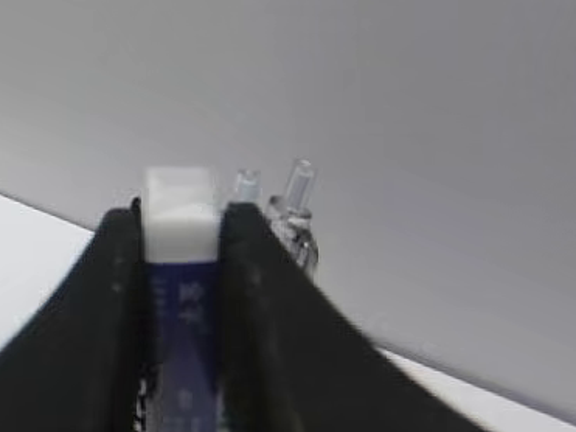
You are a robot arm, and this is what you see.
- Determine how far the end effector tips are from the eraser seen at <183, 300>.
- The fingertips are 0.4 inches from the eraser seen at <183, 300>.
